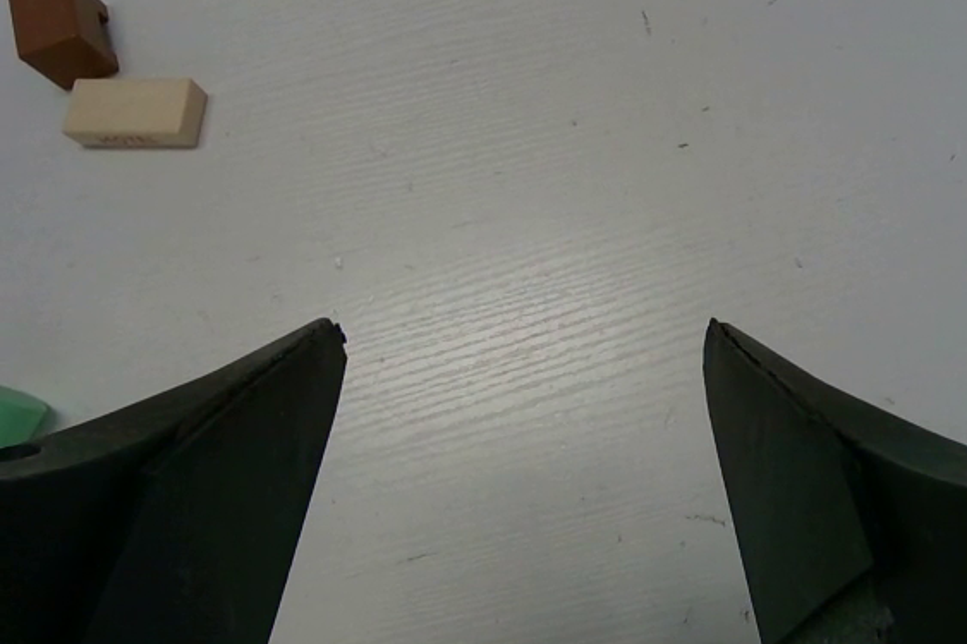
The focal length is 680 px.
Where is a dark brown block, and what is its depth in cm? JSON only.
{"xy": [59, 21], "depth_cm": 31.6}
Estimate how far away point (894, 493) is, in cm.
6.8
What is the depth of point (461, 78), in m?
0.328
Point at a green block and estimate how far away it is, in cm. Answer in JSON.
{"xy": [24, 413], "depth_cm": 27.2}
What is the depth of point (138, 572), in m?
0.076
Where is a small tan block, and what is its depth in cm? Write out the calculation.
Pixel: (112, 112)
Endpoints: (67, 113), (203, 113)
Size in pixels = 203 - 67 = 136 px
True size ~ 6.3 cm
Distance from the camera = focal length * true size / size in pixels = 680 * 6.3 / 136 = 31.5 cm
